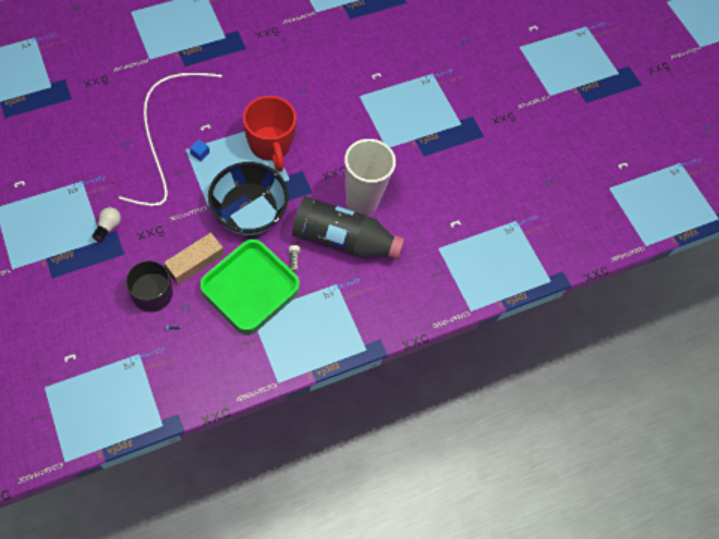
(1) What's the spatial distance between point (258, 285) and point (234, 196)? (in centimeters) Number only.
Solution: 13.9
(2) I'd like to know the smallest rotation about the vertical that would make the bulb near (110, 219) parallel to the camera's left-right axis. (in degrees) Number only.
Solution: 68
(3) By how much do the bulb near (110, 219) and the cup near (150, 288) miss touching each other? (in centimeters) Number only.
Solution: 7.1
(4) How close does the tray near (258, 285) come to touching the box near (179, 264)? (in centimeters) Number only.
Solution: 1.2
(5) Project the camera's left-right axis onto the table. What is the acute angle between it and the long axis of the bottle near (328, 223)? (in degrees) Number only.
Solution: 18
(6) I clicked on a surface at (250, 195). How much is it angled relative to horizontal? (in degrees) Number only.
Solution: 0
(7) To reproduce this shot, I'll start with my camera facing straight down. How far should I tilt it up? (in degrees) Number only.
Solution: 26
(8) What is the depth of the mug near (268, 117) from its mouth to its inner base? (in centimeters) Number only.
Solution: 6.1
